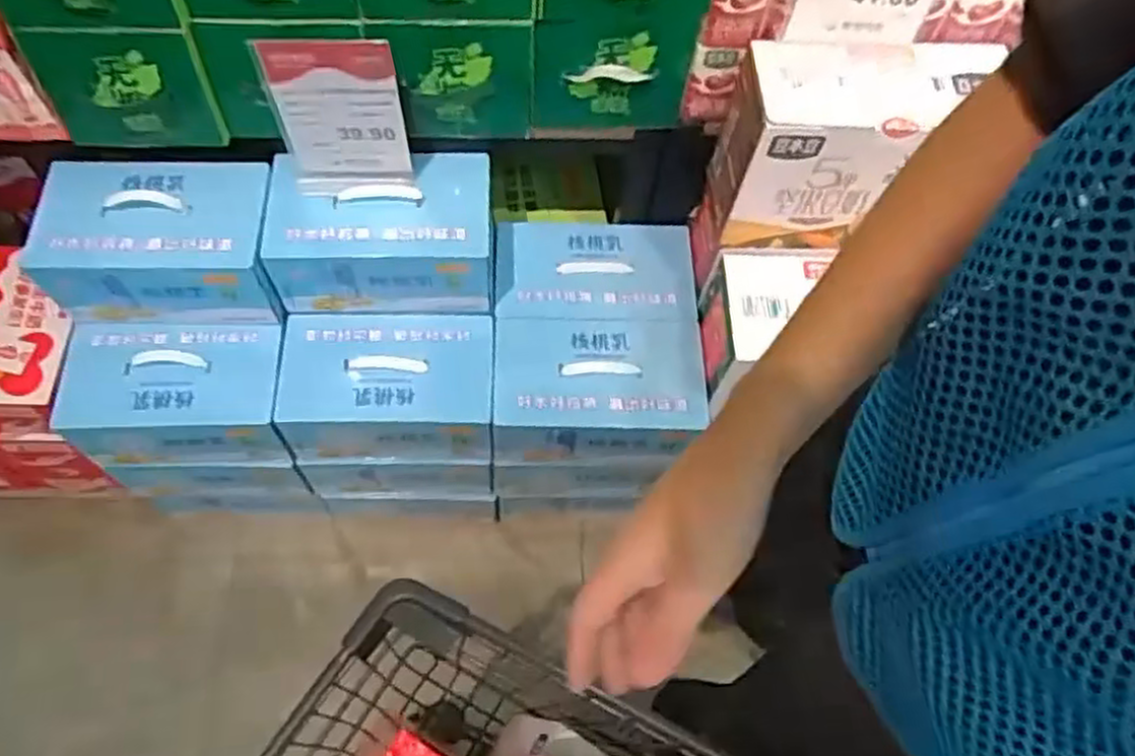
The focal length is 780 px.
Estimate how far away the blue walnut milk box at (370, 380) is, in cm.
111.3
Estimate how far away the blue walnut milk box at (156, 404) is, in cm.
109.3
